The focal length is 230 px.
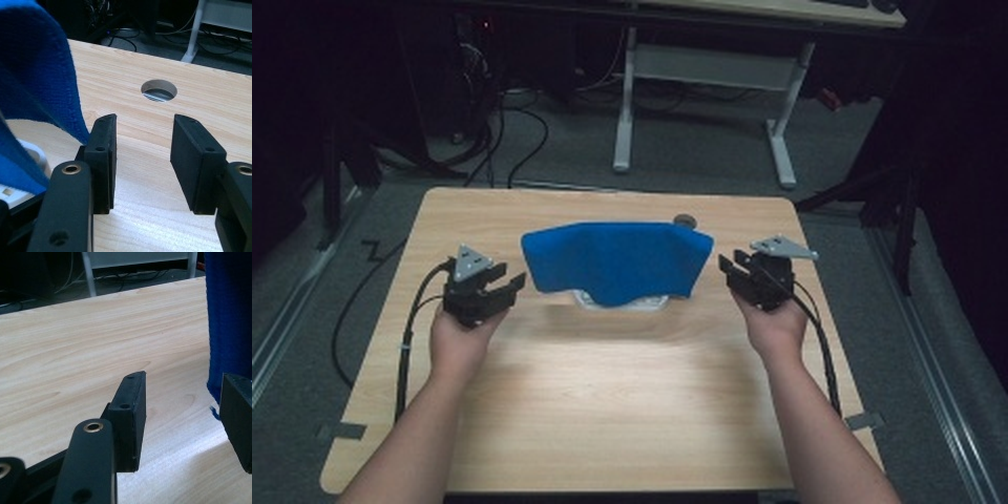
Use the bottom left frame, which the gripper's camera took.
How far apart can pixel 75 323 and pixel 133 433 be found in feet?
0.872

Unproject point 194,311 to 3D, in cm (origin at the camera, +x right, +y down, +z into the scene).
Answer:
(10.1, -9.8, 32.4)

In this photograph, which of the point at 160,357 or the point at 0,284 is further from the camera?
the point at 0,284

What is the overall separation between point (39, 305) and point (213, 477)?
5.698ft

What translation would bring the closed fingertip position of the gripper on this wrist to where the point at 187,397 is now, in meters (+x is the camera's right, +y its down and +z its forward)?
(0.032, 0.011, 0.105)

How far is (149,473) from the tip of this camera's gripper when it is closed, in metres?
0.087

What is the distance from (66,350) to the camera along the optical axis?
279 millimetres

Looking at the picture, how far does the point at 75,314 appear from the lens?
1.097ft

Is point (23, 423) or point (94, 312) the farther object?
point (94, 312)

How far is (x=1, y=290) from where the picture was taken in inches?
64.76

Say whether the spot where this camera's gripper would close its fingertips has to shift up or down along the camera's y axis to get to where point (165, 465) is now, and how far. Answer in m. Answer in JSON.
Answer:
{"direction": "down", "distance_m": 0.060}

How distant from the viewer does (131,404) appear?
7.7 centimetres

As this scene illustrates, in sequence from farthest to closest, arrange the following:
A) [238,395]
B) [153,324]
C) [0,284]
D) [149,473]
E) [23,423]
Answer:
[0,284] → [153,324] → [23,423] → [149,473] → [238,395]

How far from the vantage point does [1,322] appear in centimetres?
32.7

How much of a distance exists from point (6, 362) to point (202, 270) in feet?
7.207

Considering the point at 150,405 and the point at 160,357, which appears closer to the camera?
the point at 150,405

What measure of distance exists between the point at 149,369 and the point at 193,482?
12.4 cm

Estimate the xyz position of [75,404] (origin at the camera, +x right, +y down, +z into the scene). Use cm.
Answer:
(-4.5, 2.5, 22.1)

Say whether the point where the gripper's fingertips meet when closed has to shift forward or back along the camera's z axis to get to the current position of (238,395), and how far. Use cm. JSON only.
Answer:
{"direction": "back", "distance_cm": 3.1}

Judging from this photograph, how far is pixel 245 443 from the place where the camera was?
0.245 feet

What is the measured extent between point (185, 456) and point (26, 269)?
1.485 metres

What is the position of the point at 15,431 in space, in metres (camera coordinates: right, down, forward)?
(-0.092, 0.045, 0.208)

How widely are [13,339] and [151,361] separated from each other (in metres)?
0.172

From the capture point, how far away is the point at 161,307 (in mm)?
337

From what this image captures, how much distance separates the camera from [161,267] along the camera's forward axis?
198.1cm

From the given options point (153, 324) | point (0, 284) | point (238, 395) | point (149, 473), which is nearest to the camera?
point (238, 395)

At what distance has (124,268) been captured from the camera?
1917 mm
